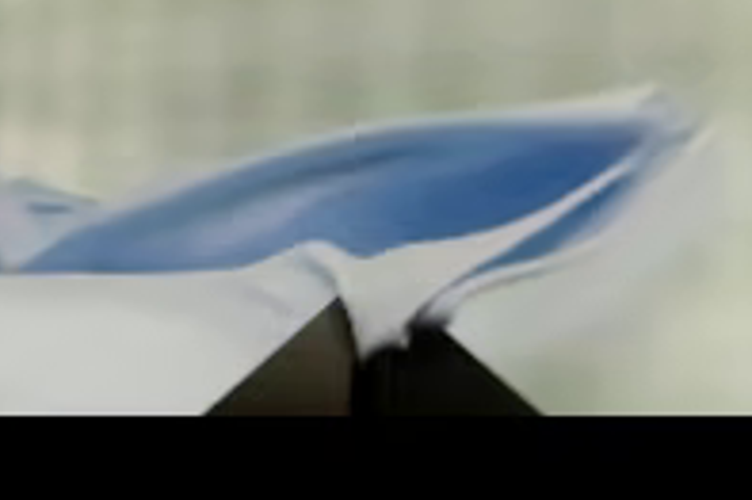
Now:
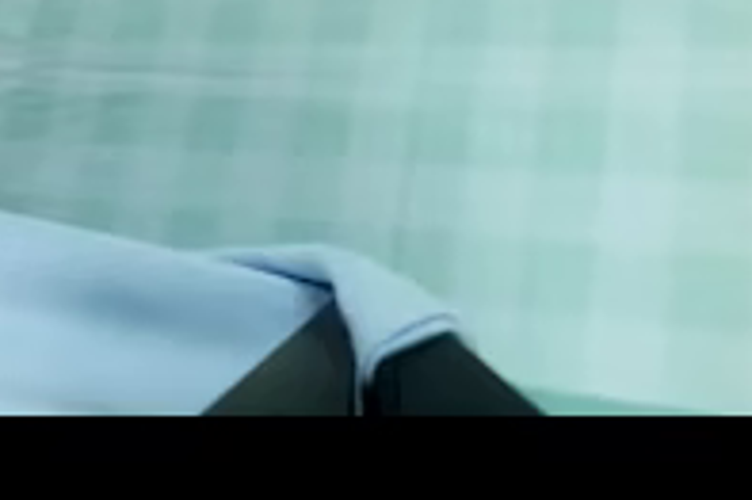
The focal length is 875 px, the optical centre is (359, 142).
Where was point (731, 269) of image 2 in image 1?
out of view
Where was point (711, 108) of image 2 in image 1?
out of view
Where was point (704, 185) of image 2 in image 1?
out of view
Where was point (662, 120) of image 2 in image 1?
out of view
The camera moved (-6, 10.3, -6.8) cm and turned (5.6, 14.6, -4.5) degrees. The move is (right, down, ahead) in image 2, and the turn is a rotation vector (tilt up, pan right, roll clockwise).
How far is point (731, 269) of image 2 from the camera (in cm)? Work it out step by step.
Same point in image 1: out of view, so can't triangulate
Estimated depth ≈ 44.5 cm
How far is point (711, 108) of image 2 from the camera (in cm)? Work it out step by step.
Same point in image 1: out of view, so can't triangulate
Estimated depth ≈ 47.5 cm
